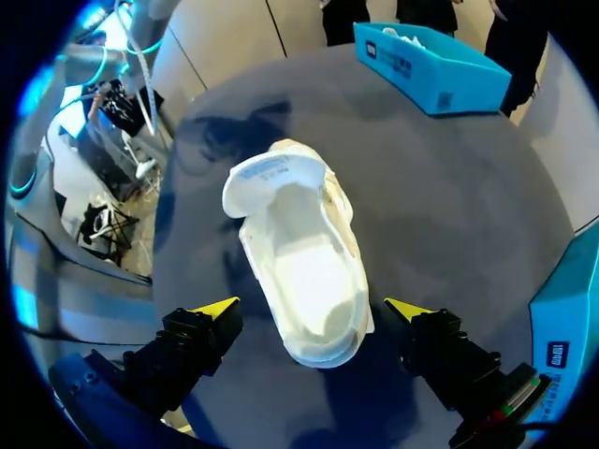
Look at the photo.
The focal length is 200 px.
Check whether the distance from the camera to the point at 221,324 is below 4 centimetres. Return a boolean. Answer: False
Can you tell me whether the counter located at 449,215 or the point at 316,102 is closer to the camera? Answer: The counter located at 449,215
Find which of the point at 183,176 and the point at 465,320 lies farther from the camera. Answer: The point at 183,176
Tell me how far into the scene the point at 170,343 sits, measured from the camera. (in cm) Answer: 5 centimetres
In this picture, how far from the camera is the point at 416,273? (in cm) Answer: 22 centimetres
